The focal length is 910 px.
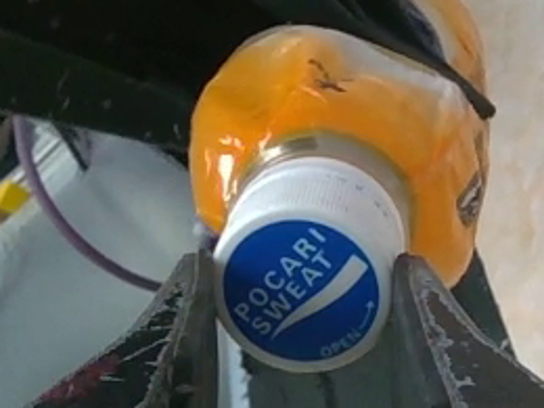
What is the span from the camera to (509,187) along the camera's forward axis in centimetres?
44.2

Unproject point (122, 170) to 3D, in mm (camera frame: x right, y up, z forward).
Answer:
(-128, 30, 796)

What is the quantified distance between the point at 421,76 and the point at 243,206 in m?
0.059

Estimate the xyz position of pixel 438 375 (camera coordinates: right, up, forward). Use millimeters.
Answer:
(18, -18, 95)

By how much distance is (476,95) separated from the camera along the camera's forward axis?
230mm

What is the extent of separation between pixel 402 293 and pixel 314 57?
0.068 m

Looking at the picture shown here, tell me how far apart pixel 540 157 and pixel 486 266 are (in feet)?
0.198

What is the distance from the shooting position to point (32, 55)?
0.212 metres

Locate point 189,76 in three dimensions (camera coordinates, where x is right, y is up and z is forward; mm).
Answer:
(-22, 34, 244)

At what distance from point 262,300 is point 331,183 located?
0.072 ft

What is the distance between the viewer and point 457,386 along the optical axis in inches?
3.62

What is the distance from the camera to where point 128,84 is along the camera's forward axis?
0.729 ft

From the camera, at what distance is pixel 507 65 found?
48.8 cm

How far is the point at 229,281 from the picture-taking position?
0.137 metres

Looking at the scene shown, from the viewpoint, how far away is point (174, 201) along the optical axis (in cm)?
69.4

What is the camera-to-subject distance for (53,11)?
221mm
